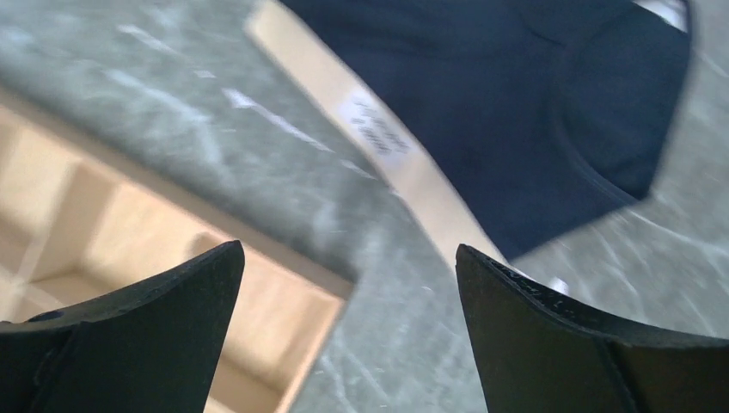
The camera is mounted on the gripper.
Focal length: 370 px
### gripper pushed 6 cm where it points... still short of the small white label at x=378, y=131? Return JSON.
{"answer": true}

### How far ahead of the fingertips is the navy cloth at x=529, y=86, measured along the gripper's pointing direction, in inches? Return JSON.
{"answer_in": 6.2}

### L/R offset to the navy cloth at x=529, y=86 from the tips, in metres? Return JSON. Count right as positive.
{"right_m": 0.125}

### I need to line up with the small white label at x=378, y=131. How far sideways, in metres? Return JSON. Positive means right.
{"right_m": 0.016}

